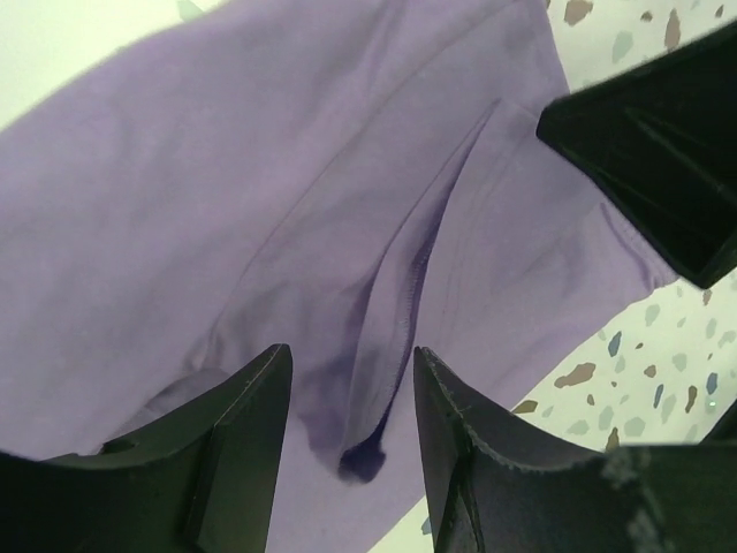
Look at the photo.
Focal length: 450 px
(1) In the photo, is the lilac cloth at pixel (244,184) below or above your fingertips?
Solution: Above
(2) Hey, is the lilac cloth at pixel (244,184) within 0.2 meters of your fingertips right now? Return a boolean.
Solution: True
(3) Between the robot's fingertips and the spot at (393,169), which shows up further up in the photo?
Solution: The spot at (393,169)
